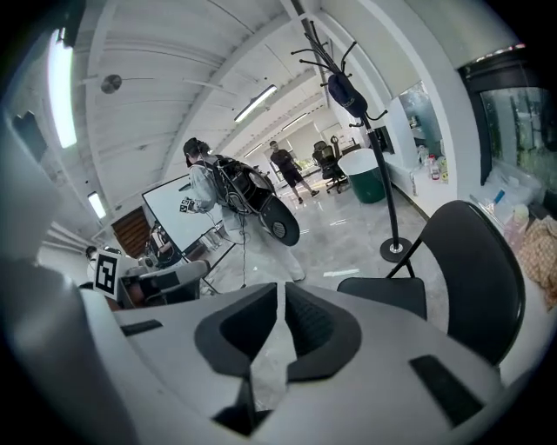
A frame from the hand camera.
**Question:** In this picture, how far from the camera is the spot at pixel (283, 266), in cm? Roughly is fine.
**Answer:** 119 cm

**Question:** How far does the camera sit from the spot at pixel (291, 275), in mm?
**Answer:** 1237 mm

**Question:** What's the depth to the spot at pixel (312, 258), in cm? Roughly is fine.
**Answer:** 148 cm

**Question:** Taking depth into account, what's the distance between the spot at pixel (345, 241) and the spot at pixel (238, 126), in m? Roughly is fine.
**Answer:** 4.20 m

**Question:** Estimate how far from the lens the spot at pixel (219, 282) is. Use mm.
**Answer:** 2177 mm

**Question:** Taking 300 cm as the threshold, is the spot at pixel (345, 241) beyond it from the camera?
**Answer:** no

